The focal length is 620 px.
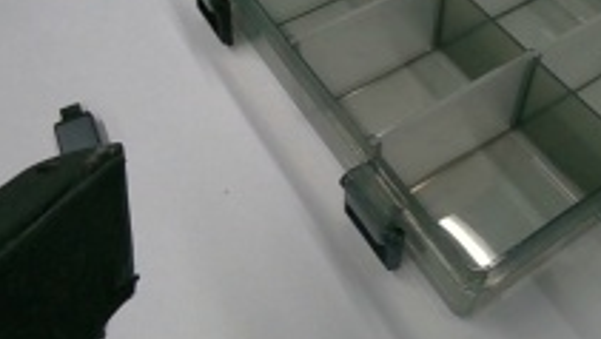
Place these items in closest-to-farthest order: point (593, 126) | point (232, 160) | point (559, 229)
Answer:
1. point (559, 229)
2. point (593, 126)
3. point (232, 160)

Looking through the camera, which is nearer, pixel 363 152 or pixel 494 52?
pixel 363 152

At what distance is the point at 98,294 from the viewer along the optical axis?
85 millimetres

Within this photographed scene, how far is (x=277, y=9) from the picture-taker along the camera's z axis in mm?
254

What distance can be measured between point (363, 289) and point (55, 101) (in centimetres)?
14.4

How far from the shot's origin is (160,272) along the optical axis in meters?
0.211

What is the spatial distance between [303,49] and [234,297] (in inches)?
3.28

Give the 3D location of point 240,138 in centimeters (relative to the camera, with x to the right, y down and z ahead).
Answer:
(-2.2, -1.2, 23.6)

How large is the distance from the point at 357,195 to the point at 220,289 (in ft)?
0.184

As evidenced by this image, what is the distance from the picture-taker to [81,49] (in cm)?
26.7

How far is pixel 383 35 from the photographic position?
8.79 inches

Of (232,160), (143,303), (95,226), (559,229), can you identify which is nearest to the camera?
(95,226)

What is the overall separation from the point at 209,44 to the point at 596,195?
0.167m

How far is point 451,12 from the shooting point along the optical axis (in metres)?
0.222

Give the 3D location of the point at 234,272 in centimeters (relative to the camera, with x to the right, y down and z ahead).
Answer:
(-2.1, 3.3, 20.8)

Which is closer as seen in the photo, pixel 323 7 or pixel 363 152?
pixel 363 152

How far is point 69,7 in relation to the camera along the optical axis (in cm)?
28.2

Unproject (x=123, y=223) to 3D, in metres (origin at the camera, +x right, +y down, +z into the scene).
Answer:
(-0.024, 0.007, 0.091)

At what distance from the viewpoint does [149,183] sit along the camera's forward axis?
229 millimetres

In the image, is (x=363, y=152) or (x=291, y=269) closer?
(x=363, y=152)

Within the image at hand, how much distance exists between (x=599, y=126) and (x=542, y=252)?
48 millimetres

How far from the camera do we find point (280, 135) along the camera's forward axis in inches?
9.22

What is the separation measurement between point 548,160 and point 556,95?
0.031 metres
